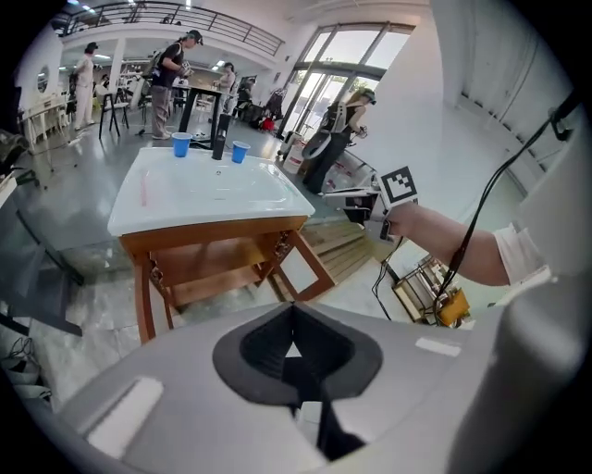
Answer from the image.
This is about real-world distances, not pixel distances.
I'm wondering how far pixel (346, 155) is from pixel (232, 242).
2.05 m.
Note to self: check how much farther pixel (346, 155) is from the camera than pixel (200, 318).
1.19 m.
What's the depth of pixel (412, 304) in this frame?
1.59 m.
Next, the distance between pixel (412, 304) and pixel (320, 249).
1.76 m.
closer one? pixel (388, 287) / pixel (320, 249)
Pixel (320, 249).
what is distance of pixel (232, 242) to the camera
0.68 m.
